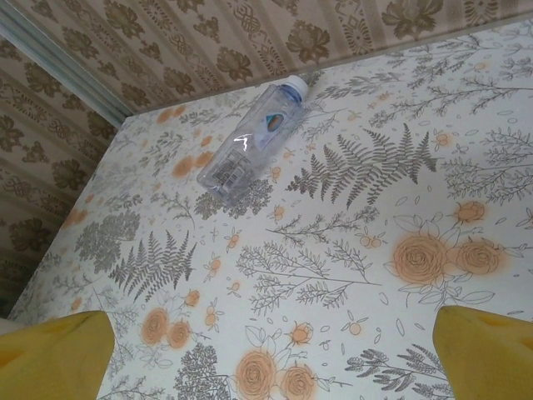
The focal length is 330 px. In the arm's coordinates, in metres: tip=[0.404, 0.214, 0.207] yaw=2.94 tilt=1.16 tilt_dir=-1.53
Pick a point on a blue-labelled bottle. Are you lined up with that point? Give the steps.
Blue-labelled bottle: at (269, 122)
Going straight down, the gripper lands at: (405, 394)
Gap right in the picture ≈ -0.084 m
Gap up in the picture ≈ 0.310 m
Picture right, in the arm's axes = (cos(yaw), sin(yaw)) = (cos(2.94), sin(2.94)) = (-0.980, 0.200)
Picture up, in the arm's axes = (-sin(yaw), cos(yaw)) = (-0.200, -0.980)
Move = gap right × picture right + gap up × picture up = -0.084 × (-0.980, 0.200) + 0.310 × (-0.200, -0.980) = (0.020, -0.321) m
Target = tip + move = (0.404, 0.214) + (0.020, -0.321) = (0.424, -0.107) m
Length of the move = √(0.020² + (-0.321)²) = 0.322 m
Lined up (within 0.02 m)? 0.322 ≥ 0.02, so no
